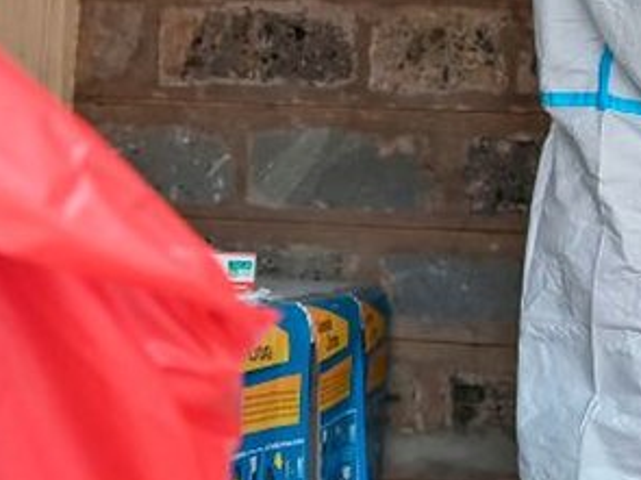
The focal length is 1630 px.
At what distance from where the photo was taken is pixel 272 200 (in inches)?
135

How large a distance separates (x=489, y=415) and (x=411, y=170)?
53cm

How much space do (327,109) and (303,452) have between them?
114 cm

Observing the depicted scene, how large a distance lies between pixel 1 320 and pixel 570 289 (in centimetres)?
163

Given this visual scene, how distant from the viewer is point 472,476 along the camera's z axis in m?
3.30

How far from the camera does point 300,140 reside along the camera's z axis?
135 inches

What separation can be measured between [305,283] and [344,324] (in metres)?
0.36

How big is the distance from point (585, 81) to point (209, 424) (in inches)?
60.2

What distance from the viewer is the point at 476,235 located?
3.33 metres

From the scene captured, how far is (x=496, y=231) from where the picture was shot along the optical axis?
332 centimetres

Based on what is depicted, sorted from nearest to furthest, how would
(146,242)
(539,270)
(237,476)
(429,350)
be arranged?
(146,242), (237,476), (539,270), (429,350)

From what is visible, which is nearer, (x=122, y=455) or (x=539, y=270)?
(x=122, y=455)

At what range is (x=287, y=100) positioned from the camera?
11.3 feet

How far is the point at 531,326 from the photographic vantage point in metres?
2.68

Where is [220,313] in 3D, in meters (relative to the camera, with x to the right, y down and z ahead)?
(-0.07, 0.05, 1.20)

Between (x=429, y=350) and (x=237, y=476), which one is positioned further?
(x=429, y=350)

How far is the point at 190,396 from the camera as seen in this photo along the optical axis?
1193 millimetres

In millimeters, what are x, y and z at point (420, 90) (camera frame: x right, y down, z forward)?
(206, -308, 3366)

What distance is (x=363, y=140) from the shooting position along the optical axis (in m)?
3.40

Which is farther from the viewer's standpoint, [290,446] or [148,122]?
[148,122]

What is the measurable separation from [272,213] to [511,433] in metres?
0.67

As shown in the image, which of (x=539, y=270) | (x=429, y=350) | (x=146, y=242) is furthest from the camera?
(x=429, y=350)

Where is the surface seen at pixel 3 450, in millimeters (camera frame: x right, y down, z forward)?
(-206, 139, 1109)
